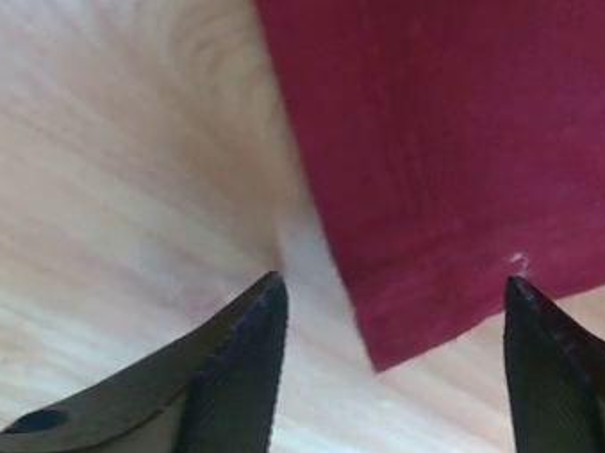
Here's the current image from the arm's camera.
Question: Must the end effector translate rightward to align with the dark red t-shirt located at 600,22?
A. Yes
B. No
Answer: A

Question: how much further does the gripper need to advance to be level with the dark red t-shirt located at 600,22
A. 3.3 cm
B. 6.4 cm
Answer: A

